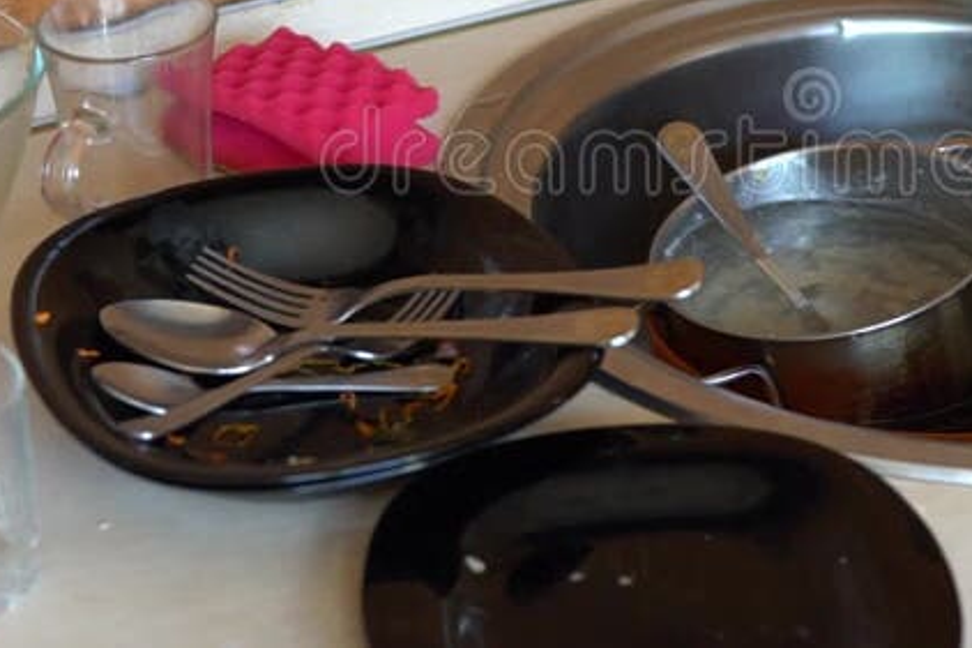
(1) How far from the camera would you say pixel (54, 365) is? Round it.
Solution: 1.3 meters.
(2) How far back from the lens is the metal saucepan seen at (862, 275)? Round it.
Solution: About 1.6 meters.
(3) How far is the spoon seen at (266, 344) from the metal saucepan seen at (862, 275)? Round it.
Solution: Roughly 0.4 meters.
